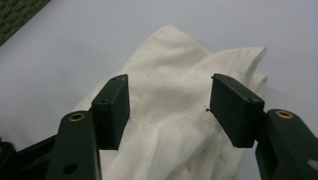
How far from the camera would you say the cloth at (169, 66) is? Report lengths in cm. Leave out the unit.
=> 14.7
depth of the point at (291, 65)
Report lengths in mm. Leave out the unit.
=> 152
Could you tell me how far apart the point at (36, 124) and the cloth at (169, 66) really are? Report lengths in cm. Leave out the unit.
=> 18.0
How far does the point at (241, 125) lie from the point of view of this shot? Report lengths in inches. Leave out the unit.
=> 3.0
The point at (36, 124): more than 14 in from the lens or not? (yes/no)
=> no
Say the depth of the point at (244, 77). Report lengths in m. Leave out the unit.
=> 0.112
